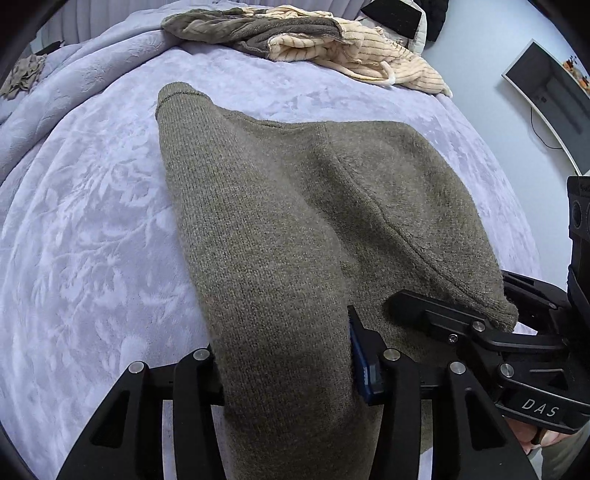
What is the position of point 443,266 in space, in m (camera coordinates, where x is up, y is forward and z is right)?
(-0.007, 0.104, 0.079)

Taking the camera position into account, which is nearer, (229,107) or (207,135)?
(207,135)

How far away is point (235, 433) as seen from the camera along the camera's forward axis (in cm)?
6.1

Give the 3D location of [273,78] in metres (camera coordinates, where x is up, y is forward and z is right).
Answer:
(0.266, 0.274, -0.035)

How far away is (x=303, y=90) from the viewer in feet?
0.88

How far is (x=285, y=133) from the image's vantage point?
170 mm

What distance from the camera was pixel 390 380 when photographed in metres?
0.07

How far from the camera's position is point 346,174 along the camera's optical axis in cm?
13.3

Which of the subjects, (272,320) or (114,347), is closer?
(272,320)

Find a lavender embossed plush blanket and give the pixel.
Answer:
(92, 240)

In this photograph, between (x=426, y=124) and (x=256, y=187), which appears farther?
(x=426, y=124)

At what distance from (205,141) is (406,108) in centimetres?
43.8

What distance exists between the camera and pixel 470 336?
73mm

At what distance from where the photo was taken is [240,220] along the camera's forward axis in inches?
3.45

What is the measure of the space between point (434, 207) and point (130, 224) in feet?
0.75

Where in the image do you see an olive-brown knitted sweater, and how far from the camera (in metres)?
[295,221], 0.098 metres

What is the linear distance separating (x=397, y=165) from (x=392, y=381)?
0.443 ft

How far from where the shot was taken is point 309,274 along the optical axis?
3.46 inches

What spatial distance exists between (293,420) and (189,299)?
118 millimetres
